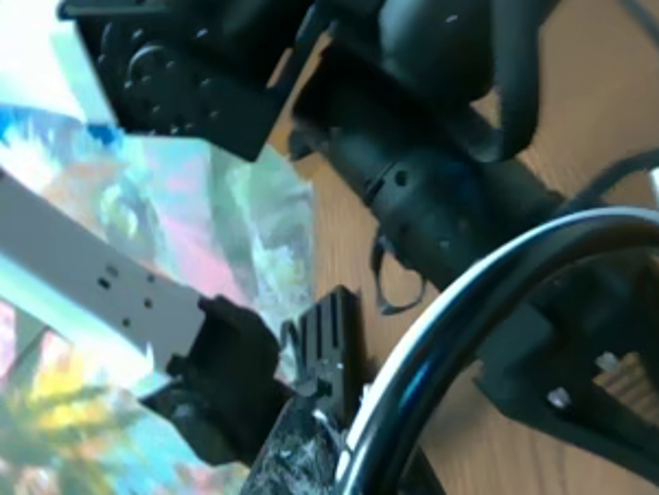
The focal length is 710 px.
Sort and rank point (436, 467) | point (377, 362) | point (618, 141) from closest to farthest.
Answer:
point (436, 467) < point (618, 141) < point (377, 362)

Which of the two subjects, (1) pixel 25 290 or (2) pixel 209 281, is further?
(2) pixel 209 281

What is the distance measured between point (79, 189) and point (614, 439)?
993 millimetres

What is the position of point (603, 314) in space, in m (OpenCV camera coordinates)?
(0.085, 0.020, 0.222)

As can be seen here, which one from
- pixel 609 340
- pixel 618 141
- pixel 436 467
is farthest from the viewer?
pixel 618 141

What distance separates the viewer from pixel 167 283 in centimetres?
46.0

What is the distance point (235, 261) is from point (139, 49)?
0.925 meters

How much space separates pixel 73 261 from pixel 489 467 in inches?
11.01

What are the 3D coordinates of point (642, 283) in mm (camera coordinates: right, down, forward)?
(101, 11, 230)

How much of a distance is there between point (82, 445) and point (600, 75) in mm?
1174

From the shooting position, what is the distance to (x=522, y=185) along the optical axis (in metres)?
0.254

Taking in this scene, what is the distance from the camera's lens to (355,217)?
82.6 centimetres

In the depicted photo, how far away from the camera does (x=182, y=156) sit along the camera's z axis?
106.1cm

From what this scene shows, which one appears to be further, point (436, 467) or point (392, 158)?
point (436, 467)

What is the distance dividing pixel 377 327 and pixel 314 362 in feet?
0.212

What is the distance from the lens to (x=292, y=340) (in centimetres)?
69.3

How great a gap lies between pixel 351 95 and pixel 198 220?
88.9cm

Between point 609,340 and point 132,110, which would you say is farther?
point 132,110

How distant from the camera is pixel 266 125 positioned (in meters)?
0.241

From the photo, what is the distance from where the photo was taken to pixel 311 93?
25.8 centimetres

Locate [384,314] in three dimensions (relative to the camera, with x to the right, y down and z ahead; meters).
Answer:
(0.049, 0.059, 0.641)

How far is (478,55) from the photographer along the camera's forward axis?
0.218m

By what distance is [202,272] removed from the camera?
1163mm
